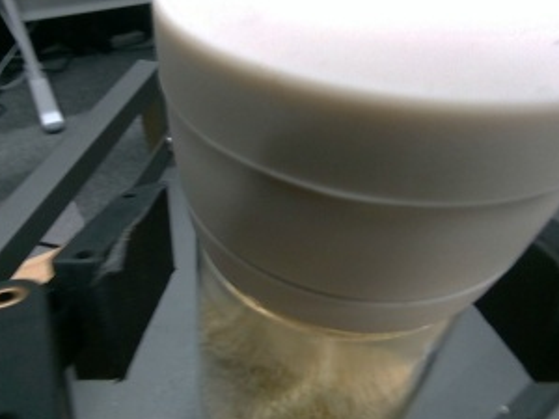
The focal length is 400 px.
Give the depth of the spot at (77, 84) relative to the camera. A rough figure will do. Maybe 1.66 m.
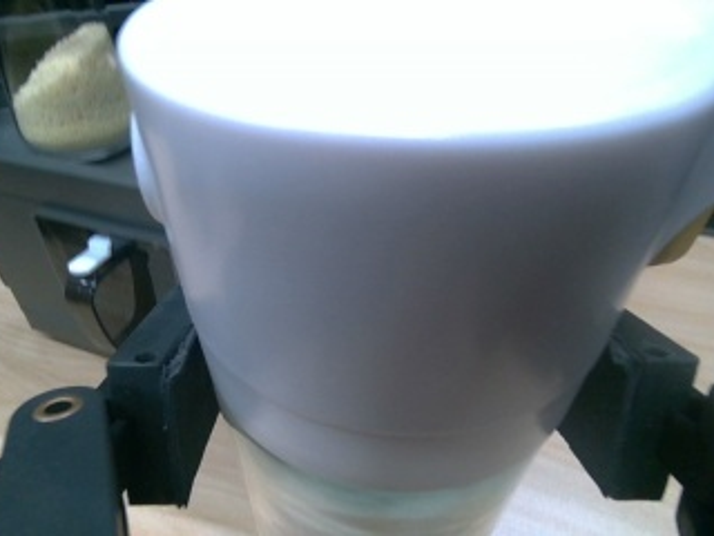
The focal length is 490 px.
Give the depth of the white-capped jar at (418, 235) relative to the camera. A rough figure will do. Maybe 0.04 m.
